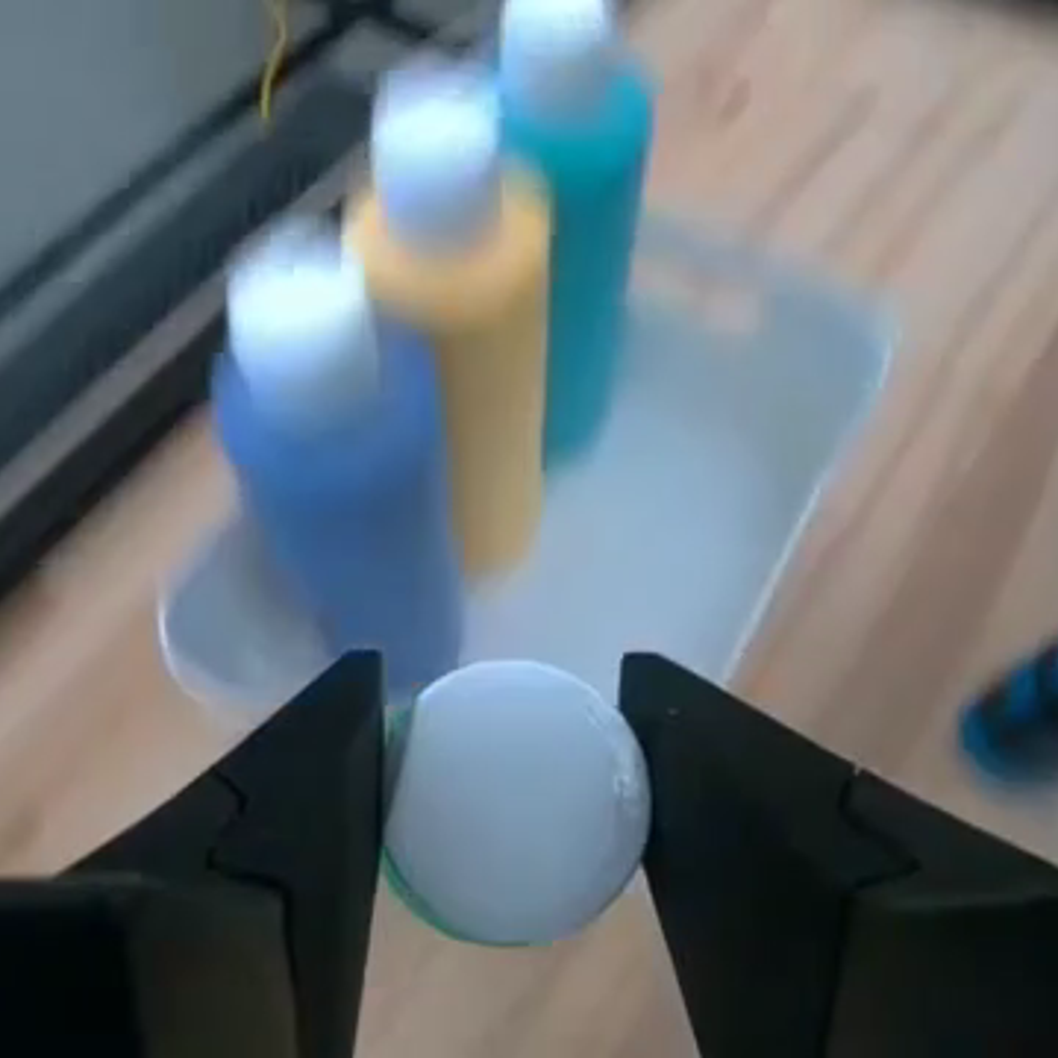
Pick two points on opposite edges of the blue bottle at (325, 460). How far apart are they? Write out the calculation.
Actual span ~ 4.4 cm
Endpoints: (236, 471), (443, 446)
Span in the image = sqrt((443 - 236)**2 + (471 - 446)**2) = 209 px
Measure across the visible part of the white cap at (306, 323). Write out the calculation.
Actual span ~ 2.7 cm
Endpoints: (230, 341), (368, 310)
Span in the image = sqrt((368 - 230)**2 + (341 - 310)**2) = 141 px
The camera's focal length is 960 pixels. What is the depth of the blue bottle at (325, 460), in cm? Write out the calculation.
Depth = focal length * actual span / span in the image = 960 * 4.4 / 209 = 20.2 cm
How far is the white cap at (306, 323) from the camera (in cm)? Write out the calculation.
Depth = focal length * actual span / span in the image = 960 * 2.7 / 141 = 18.4 cm
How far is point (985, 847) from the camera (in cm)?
6.2
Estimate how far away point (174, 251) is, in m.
0.628
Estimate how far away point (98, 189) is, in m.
1.681
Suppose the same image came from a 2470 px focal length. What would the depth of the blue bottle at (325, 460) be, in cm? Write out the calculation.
Depth = focal length * actual span / span in the image = 2470 * 4.4 / 209 = 52.0 cm
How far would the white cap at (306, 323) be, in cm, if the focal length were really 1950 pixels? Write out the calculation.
Depth = focal length * actual span / span in the image = 1950 * 2.7 / 141 = 37.3 cm
